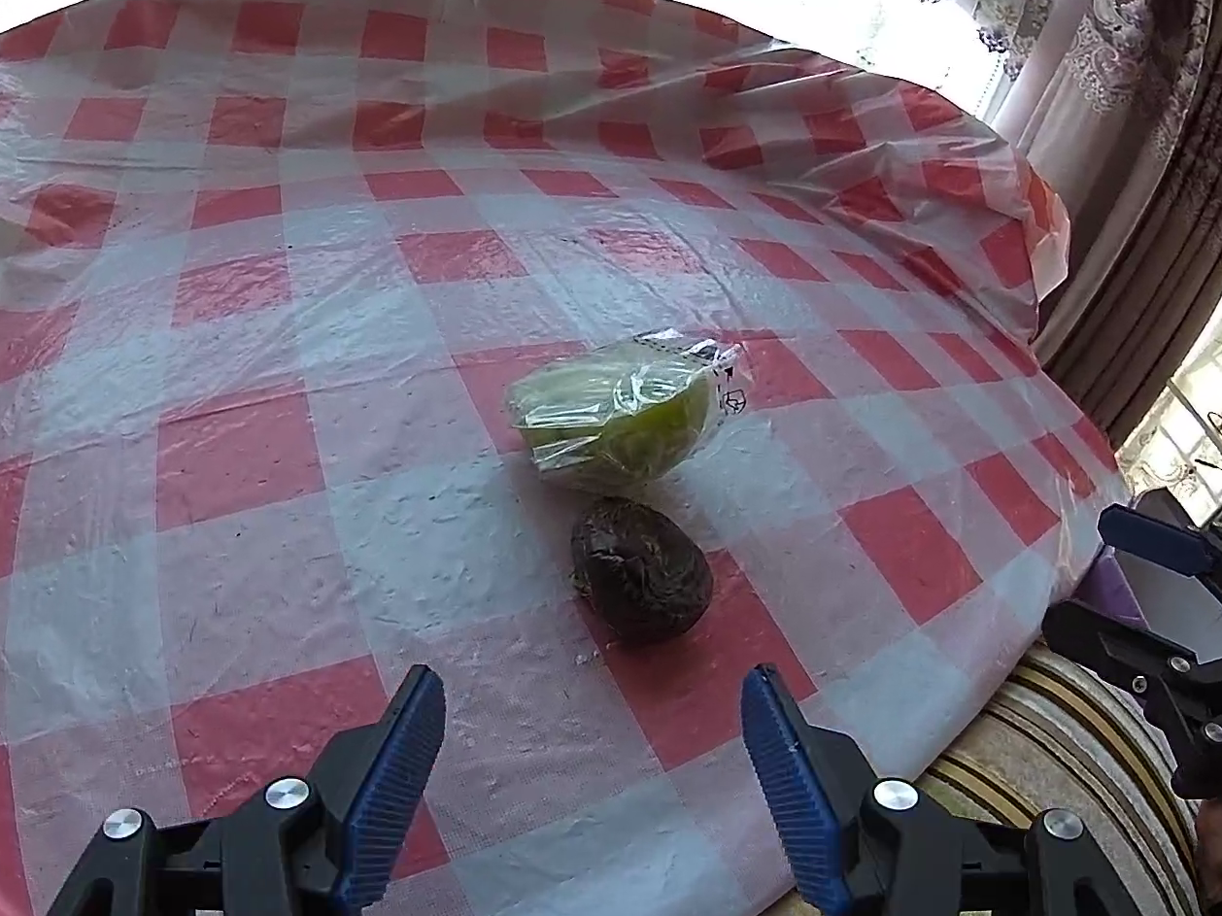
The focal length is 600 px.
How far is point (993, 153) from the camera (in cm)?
37.1
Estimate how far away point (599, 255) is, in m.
0.304
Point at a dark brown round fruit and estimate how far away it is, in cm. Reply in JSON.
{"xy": [641, 581], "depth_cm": 14.4}
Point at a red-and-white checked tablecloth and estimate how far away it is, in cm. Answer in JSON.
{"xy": [223, 467], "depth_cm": 16.4}
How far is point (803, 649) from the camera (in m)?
0.175
